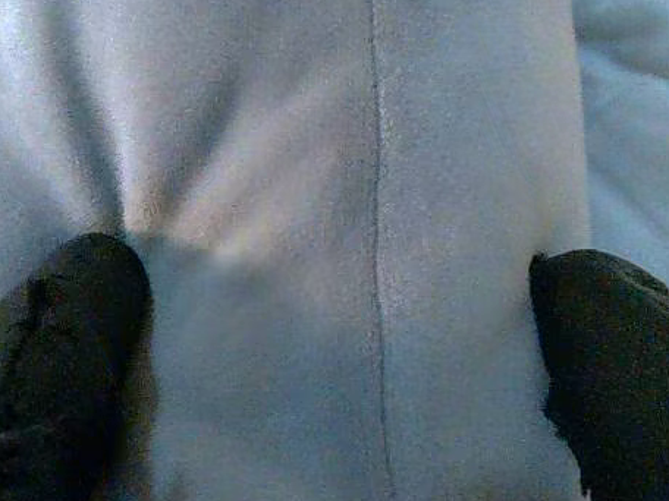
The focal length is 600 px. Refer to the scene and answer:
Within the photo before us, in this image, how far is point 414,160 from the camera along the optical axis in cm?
8.6

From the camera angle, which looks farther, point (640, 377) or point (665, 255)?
point (665, 255)

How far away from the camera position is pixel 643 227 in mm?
135

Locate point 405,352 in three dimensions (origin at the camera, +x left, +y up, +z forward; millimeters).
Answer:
(-10, -14, 85)

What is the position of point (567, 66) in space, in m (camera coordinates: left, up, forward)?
(-0.040, 0.032, 0.105)

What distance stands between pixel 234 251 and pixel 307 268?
13 millimetres

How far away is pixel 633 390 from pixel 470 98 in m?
0.044

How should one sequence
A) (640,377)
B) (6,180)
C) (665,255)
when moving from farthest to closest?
(665,255) → (6,180) → (640,377)

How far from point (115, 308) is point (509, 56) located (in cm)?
7.1

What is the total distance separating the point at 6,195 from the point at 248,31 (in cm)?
5.1

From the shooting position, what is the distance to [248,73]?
0.294ft

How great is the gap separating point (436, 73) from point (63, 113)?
6.2cm

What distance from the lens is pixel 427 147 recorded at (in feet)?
0.282

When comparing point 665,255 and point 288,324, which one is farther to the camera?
point 665,255

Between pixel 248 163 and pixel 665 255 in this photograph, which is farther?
pixel 665 255

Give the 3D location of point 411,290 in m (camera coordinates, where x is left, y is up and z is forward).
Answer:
(-0.010, -0.006, 0.084)

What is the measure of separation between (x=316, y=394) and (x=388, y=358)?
11 millimetres

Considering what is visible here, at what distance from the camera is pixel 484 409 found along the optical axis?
0.088m

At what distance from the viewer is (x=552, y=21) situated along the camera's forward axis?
10.3 centimetres

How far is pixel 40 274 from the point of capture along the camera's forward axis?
0.263 ft

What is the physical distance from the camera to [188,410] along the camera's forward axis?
0.284ft

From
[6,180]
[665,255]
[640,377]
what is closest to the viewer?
[640,377]

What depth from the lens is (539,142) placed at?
0.096 meters
